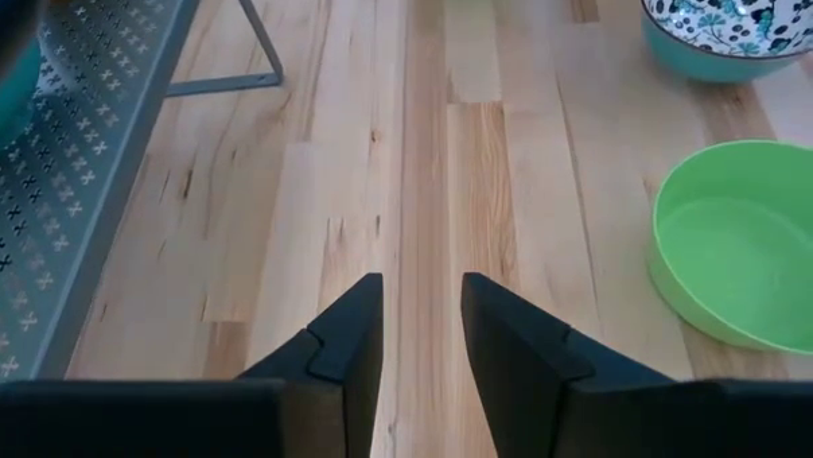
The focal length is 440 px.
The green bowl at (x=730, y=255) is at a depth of 26 centimetres.
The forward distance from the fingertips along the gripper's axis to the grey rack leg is 31 centimetres.
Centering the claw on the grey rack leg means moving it 12 centimetres to the left and 4 centimetres up.
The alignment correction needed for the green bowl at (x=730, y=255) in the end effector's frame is 20 centimetres to the right and 5 centimetres down.
